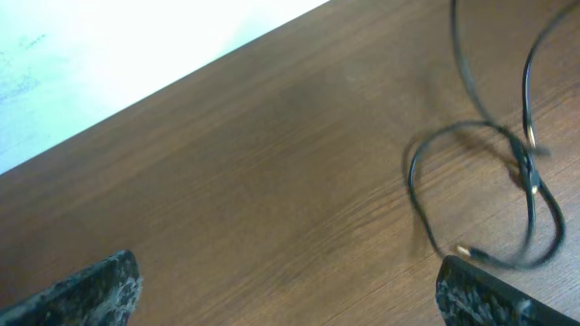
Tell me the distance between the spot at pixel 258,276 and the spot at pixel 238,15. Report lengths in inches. 17.4 inches
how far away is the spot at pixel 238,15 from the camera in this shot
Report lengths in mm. 556 millimeters
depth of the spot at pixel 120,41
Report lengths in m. 0.490 meters
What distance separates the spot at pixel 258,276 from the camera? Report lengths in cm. 40.2 centimeters
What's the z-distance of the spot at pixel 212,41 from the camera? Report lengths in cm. 57.1 centimeters
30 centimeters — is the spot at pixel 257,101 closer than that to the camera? No
